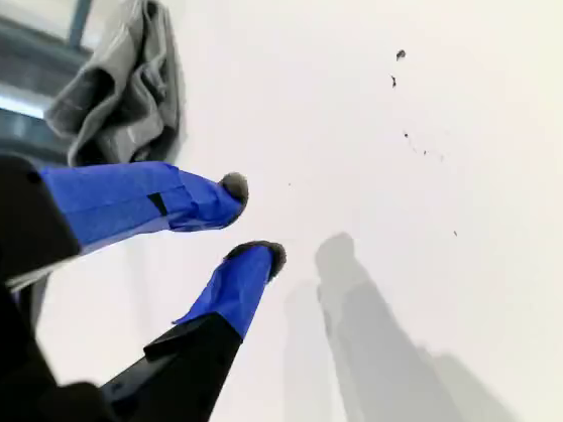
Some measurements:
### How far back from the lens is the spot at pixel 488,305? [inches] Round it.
4 in

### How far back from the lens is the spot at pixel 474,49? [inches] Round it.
5 in

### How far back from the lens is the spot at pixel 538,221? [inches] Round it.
4 in

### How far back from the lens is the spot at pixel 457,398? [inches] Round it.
4 in

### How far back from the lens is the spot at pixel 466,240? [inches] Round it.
4 in

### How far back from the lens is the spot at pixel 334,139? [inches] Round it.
6 in

